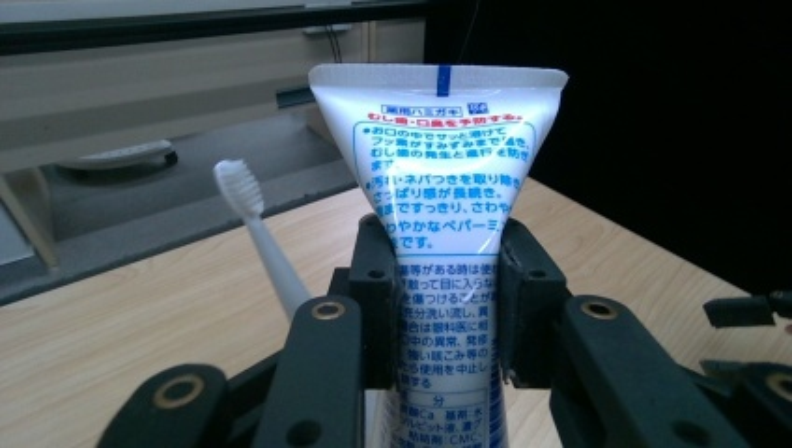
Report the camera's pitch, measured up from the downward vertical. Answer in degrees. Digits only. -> 55
